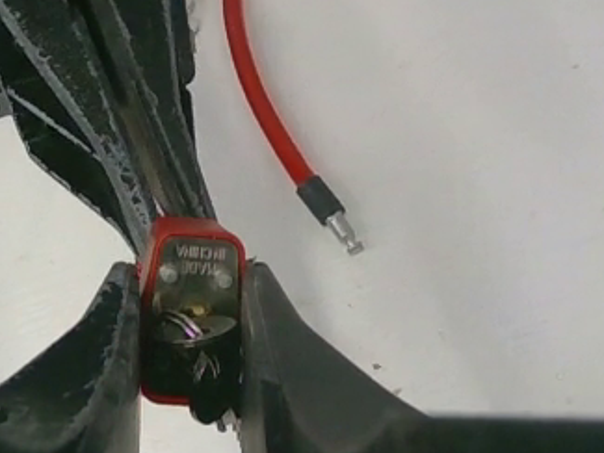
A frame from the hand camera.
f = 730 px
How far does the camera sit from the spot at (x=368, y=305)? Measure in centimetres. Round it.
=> It's 40 cm away.
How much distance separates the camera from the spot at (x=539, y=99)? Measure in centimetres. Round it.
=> It's about 43 cm away.
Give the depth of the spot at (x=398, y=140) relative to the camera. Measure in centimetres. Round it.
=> It's 43 cm away.
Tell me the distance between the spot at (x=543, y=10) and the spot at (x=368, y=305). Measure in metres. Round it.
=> It comes to 0.21 m.
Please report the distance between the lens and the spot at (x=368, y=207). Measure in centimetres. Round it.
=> About 42 cm.
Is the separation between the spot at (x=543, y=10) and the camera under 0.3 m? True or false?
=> False
